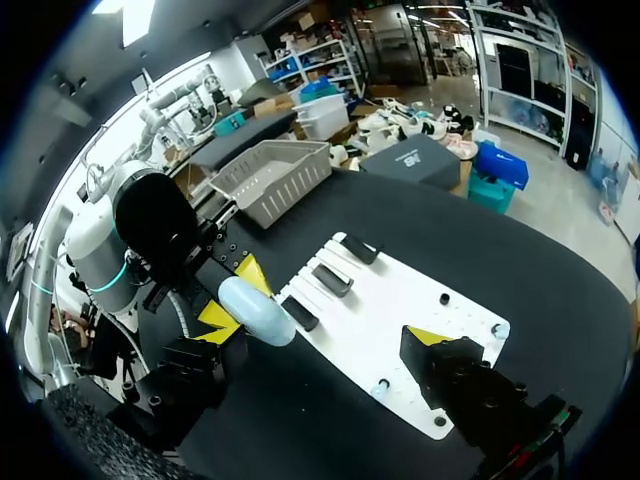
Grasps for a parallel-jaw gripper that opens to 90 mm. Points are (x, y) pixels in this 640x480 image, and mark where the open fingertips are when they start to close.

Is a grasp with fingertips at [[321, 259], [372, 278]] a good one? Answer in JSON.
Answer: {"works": false, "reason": "misses"}

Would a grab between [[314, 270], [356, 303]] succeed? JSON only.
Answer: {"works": true}

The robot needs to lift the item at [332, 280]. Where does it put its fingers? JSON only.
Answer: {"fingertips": [[309, 277], [360, 299]]}

